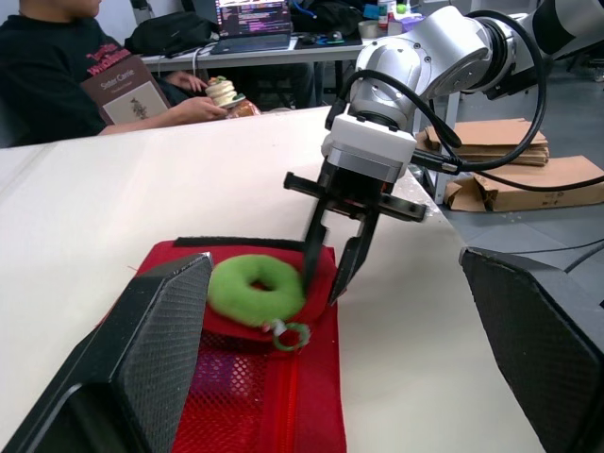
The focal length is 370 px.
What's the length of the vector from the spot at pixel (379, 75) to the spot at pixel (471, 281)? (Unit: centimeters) About 21.4 cm
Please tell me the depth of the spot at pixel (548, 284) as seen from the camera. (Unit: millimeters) About 69 mm
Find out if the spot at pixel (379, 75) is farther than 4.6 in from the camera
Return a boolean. True
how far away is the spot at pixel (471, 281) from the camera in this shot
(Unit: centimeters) About 9.8 cm
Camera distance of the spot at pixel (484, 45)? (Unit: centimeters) About 28.5 cm
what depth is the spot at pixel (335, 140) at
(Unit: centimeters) About 21.9 cm
